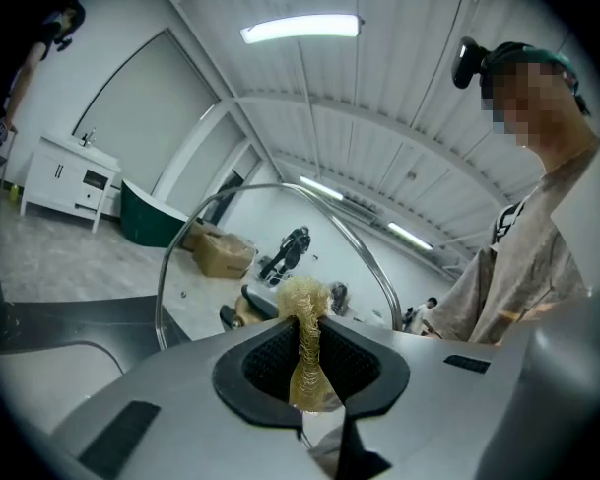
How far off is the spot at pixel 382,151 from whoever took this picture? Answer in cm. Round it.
I'd say 188 cm.
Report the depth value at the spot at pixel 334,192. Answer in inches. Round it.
Maybe 137 in.
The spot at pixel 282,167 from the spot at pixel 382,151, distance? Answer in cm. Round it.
Approximately 289 cm.
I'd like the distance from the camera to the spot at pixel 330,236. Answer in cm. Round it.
The camera is 450 cm from the spot at pixel 330,236.
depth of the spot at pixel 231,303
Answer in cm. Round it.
Somewhere near 176 cm.
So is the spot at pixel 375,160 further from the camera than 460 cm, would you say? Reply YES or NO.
NO
